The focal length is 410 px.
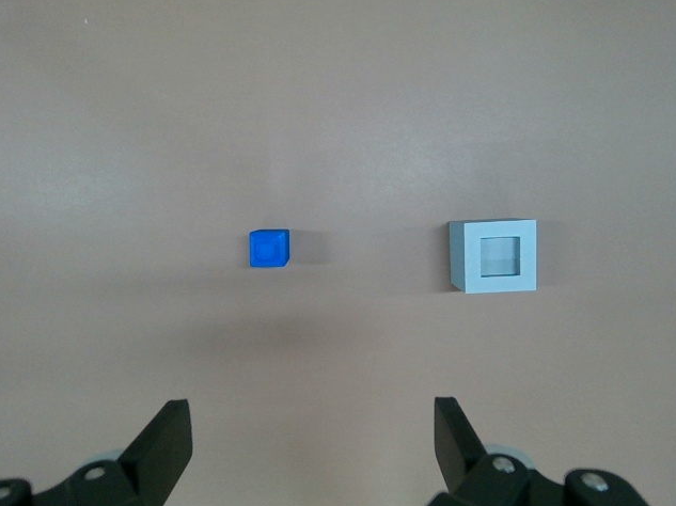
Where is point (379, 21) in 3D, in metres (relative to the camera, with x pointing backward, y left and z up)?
(-0.566, -0.058, 0.321)

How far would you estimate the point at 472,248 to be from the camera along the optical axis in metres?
0.518

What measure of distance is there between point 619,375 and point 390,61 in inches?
22.51

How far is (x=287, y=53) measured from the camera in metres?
0.574

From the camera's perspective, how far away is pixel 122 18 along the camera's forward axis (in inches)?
22.67

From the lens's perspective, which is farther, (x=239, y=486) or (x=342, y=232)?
(x=239, y=486)

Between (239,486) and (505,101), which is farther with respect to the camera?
(239,486)

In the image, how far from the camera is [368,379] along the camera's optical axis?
618 millimetres

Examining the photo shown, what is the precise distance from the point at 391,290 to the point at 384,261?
45 mm

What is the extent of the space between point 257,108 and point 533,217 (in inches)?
16.69

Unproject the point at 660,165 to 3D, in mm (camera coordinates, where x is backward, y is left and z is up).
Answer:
(-575, -459, 124)

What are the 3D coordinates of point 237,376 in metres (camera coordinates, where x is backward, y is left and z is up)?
(-0.623, 0.152, -0.187)

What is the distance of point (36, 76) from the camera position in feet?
1.928

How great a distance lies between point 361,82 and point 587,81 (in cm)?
31.7

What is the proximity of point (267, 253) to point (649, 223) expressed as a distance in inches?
21.44

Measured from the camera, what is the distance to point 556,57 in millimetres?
565

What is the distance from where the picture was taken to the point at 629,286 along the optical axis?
593mm

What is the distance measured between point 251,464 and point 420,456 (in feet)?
0.858

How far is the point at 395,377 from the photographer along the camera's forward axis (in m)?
0.616

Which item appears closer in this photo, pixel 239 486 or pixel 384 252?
pixel 384 252

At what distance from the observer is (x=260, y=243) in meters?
0.528
